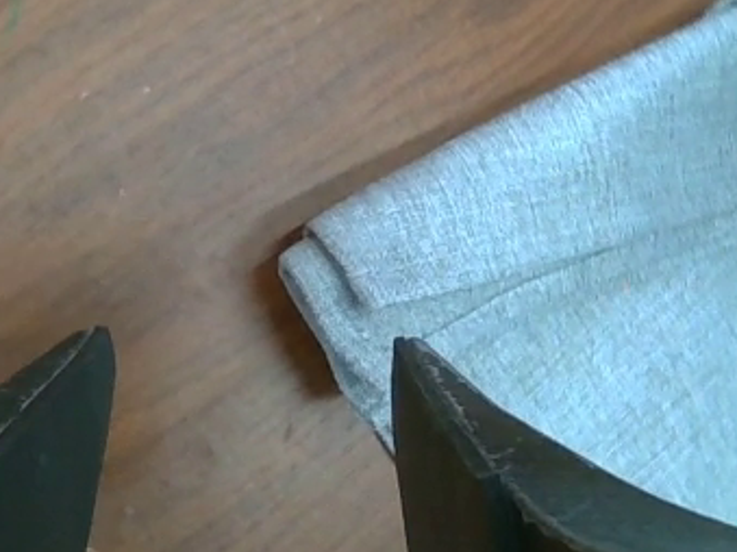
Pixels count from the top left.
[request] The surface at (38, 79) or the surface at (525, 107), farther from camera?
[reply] The surface at (525, 107), I'd say.
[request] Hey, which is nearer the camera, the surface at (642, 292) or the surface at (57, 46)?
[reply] The surface at (57, 46) is the nearer one.
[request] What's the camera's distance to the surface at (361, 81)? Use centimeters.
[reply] Maybe 24.4 cm.
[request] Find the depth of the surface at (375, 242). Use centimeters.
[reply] Its depth is about 23.1 cm.
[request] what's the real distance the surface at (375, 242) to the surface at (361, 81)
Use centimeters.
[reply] I'd say 4.9 cm.
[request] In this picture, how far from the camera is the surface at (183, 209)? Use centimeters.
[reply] The camera is 22.3 cm from the surface at (183, 209).
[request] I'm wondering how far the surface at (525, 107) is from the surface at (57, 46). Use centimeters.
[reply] Roughly 13.6 cm.
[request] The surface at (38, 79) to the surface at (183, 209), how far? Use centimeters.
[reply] It's about 5.0 cm.
